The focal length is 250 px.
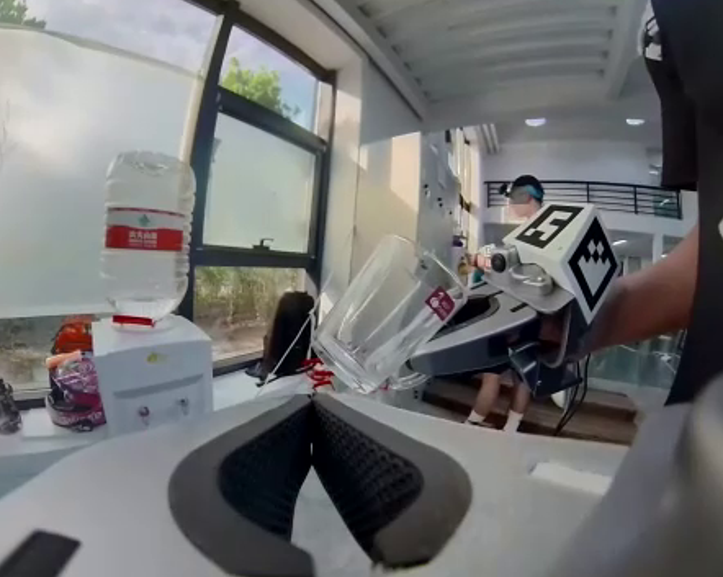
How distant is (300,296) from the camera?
1449 mm

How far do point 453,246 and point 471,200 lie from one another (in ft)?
18.006

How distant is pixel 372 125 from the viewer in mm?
1640

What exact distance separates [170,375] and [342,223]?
1364 millimetres

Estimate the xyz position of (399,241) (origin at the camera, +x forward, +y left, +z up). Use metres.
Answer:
(0.158, -0.025, 0.030)

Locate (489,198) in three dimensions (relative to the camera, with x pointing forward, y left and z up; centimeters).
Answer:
(667.9, -378.8, 250.3)

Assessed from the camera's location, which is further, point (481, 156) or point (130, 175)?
point (481, 156)

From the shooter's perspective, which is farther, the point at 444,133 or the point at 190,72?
the point at 444,133

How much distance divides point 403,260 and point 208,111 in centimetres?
136.8

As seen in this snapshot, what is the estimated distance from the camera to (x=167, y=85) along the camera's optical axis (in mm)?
732

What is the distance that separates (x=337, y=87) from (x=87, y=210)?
190.7 centimetres

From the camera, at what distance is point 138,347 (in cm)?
42.6

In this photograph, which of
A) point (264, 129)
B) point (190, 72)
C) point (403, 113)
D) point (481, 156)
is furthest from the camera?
point (481, 156)

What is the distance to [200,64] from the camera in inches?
32.37

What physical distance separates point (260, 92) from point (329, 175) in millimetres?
746

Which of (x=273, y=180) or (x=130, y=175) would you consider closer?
(x=130, y=175)

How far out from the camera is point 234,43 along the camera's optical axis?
3.075ft

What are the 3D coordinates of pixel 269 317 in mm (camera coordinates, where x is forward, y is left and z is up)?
(1606, 627, -212)

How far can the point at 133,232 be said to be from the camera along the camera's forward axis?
1.362 feet

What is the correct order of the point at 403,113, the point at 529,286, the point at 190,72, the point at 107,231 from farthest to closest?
the point at 403,113, the point at 190,72, the point at 107,231, the point at 529,286

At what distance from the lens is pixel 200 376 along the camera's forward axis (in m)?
0.584

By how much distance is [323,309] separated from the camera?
1.693 m

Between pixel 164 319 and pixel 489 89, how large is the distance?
3311 mm
